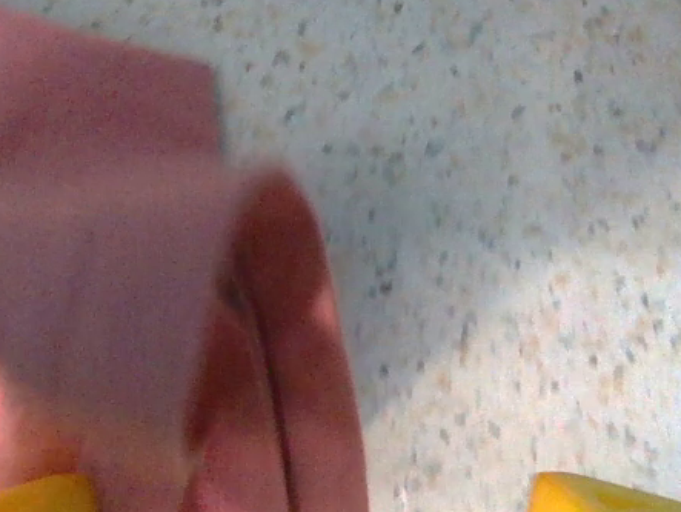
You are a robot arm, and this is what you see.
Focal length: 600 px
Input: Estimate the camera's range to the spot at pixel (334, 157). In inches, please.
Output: 5.5 in
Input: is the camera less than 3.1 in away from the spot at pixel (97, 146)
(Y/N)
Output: N
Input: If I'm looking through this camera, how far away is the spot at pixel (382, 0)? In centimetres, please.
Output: 13.6 cm
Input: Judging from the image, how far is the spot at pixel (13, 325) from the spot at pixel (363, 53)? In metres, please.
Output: 0.092 m
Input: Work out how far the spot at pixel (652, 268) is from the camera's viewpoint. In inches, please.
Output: 5.6 in
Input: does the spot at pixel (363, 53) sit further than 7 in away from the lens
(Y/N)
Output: N
